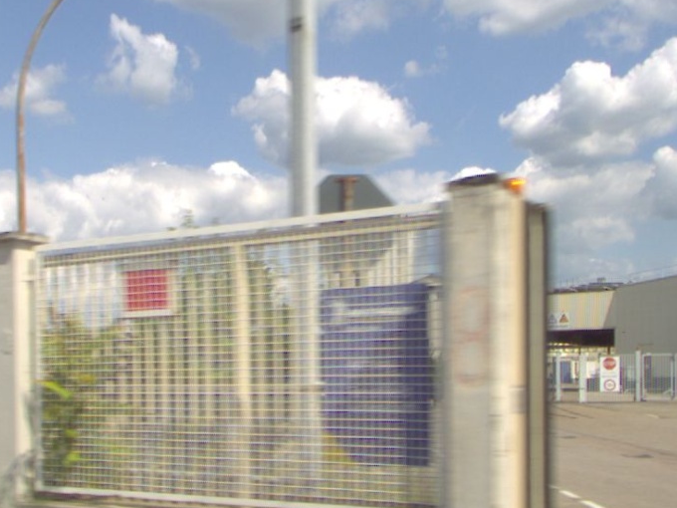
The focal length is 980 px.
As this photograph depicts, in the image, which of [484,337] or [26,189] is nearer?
[484,337]

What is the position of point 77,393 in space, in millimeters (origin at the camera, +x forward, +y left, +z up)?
(7429, 2045, -1037)

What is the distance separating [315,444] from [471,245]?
6.15ft

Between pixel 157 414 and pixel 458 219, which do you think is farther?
pixel 157 414

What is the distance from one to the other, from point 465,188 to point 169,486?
3327 mm

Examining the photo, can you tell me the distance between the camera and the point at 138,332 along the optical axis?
736cm

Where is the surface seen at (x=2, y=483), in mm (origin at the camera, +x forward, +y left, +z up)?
(7443, 2686, -1748)

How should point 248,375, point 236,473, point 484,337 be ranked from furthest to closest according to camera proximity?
point 236,473
point 248,375
point 484,337

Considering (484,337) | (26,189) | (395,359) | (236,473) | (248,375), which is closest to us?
(484,337)

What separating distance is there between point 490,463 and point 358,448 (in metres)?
1.23

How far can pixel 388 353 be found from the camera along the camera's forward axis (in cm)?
672

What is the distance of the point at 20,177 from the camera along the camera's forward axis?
13989mm

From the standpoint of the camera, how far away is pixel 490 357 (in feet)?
19.2

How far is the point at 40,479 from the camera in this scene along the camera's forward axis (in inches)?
295

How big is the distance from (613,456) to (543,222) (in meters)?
14.5

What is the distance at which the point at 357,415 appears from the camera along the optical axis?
6792 millimetres

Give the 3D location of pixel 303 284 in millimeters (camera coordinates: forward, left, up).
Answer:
(7680, 287, -232)

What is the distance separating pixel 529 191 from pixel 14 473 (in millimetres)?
4365

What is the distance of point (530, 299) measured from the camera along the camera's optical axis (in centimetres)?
630

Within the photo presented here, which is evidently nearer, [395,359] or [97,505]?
[395,359]

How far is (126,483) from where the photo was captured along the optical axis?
7410mm

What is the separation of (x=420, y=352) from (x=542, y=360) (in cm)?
77

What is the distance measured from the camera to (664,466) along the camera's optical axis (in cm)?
1770
